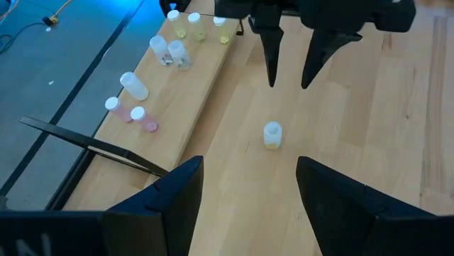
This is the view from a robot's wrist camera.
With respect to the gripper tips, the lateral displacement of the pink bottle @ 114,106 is 226 millimetres to the left.
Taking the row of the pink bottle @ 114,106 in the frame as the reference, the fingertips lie below it.
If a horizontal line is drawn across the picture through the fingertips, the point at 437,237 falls below it.
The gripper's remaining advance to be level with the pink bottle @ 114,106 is 320 millimetres.
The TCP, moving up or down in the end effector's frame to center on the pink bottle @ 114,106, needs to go 49 millimetres down.
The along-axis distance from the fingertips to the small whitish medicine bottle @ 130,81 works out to 359 millimetres.
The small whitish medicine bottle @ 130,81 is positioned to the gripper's left.
